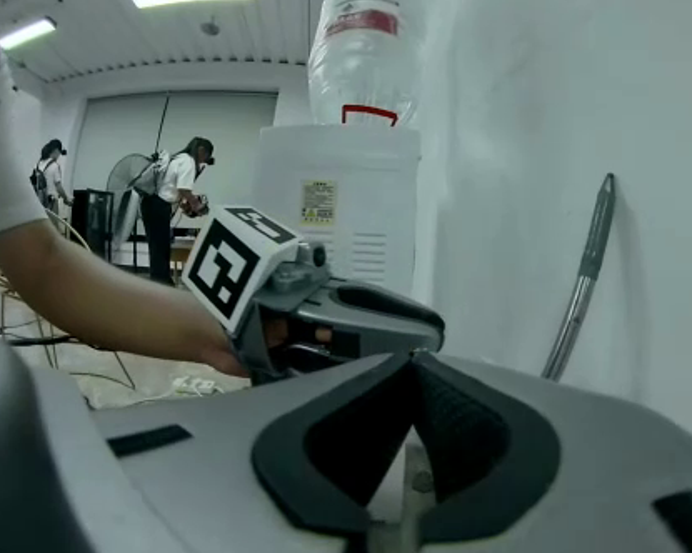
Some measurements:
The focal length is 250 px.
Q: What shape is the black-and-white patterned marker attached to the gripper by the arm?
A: Like a cube
Q: What's the straight distance from the bottle located at column 367, row 37 over to the surface at column 617, row 167, in mm?
A: 493 millimeters.
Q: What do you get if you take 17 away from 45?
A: Taking 17 away from 45 leaves 28.
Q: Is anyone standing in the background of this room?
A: Yes, there are people standing in the background.
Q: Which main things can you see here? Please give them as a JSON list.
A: ["gripper", "black-and-white marker", "arm", "water dispenser", "large water bottle", "fan", "people", "ceiling light", "wall"]
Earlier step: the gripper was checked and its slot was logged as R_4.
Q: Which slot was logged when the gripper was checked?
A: R_4
